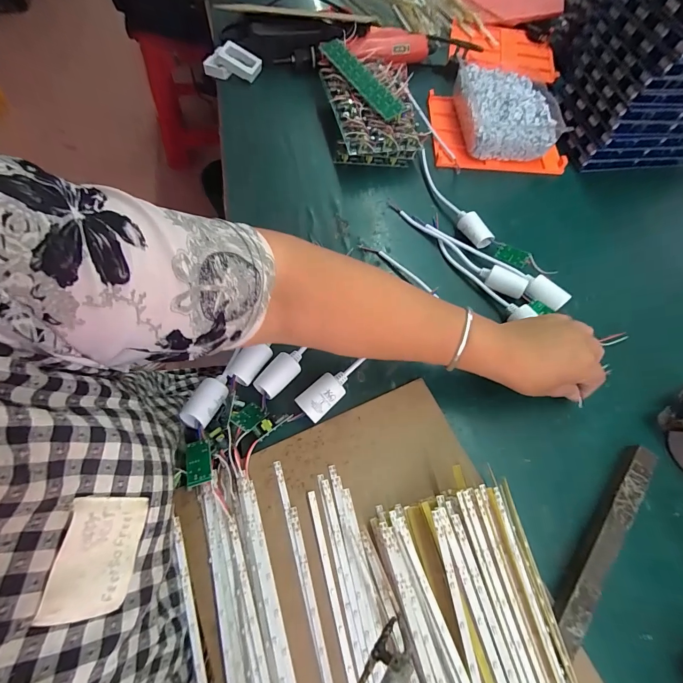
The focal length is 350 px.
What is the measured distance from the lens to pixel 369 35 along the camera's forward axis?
22.87 inches

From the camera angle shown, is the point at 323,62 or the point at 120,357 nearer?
the point at 120,357

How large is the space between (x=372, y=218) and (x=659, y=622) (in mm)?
510

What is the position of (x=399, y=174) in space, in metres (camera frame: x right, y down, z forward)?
(0.085, -0.245, 0.516)

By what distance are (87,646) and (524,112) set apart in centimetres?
70.2

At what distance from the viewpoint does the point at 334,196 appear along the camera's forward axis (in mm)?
470

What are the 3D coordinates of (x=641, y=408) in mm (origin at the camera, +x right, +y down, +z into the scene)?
(325, 73, 380)

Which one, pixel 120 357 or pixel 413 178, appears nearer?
pixel 120 357

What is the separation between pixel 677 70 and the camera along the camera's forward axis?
0.409 m

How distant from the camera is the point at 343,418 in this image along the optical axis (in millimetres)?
349

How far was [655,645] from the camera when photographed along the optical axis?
0.310m

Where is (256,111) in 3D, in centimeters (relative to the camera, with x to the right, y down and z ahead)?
(-14.4, -38.9, 59.3)

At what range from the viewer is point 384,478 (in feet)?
1.063

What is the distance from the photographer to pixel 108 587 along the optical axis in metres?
0.190

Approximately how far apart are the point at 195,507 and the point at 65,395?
162mm

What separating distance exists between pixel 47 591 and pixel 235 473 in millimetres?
151

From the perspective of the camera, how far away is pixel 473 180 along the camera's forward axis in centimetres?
50.9

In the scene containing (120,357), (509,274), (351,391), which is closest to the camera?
(120,357)

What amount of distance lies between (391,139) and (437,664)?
1.821ft

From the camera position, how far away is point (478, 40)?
0.674m

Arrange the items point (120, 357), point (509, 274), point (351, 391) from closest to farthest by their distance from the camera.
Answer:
1. point (120, 357)
2. point (351, 391)
3. point (509, 274)

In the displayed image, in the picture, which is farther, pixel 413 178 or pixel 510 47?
pixel 510 47

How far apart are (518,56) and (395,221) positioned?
1.655ft
